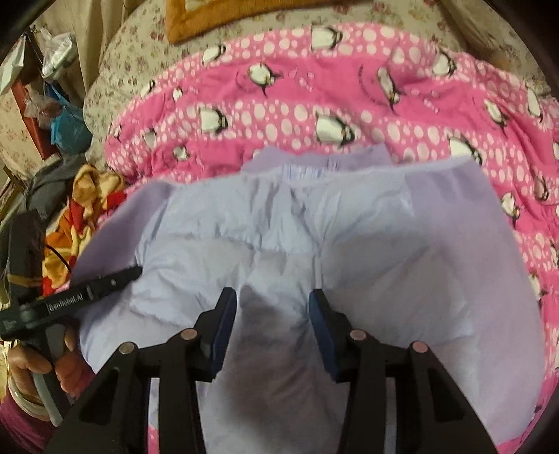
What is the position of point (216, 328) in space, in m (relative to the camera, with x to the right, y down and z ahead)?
(-0.022, 0.037, 0.083)

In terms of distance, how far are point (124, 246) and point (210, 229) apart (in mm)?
109

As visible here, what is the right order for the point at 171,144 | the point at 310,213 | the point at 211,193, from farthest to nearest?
the point at 171,144 > the point at 211,193 > the point at 310,213

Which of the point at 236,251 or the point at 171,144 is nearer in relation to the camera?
the point at 236,251

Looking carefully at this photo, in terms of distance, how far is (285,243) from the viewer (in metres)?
0.152

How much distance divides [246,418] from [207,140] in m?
0.333

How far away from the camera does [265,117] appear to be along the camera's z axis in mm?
261

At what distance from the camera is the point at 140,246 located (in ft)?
0.638

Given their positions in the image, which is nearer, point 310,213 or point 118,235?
point 310,213

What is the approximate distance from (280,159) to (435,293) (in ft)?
0.705

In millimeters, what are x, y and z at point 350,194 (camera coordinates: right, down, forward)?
(57, -31, 142)

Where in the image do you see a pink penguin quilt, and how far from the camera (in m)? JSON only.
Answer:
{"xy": [314, 87], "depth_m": 0.222}

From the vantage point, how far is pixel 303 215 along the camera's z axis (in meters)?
0.159

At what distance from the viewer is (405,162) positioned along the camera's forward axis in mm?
207

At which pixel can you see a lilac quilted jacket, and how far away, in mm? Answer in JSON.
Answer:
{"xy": [314, 224], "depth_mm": 152}

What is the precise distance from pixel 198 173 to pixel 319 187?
0.752 feet

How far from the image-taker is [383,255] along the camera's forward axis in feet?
0.410

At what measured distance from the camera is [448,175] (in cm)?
13.1

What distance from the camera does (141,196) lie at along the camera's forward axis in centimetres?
20.5
